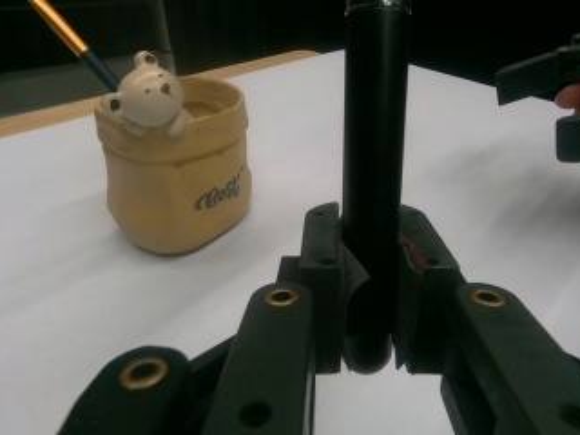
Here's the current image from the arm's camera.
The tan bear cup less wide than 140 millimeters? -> Yes.
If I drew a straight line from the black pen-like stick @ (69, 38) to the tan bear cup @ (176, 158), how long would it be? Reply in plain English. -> In the real scene, the black pen-like stick @ (69, 38) and the tan bear cup @ (176, 158) are separated by 81 millimeters, point to point.
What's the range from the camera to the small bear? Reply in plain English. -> From the viewpoint of this photo, the small bear is 166 millimeters away.
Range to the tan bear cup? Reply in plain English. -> From where the picture was taken, the tan bear cup is about 192 millimeters away.
